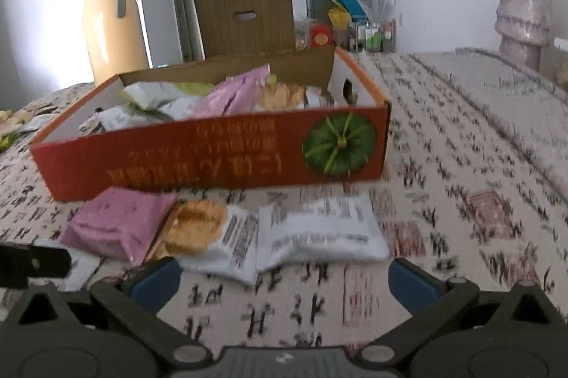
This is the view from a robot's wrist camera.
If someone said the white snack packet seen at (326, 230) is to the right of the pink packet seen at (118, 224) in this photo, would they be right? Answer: yes
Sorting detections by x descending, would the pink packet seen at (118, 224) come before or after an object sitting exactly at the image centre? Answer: after
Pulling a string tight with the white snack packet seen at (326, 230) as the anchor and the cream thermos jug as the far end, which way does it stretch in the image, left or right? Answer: left
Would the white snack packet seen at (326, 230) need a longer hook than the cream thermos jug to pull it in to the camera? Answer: no
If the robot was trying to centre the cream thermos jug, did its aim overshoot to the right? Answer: yes
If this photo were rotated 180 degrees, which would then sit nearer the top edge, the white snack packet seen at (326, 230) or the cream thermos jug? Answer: the white snack packet
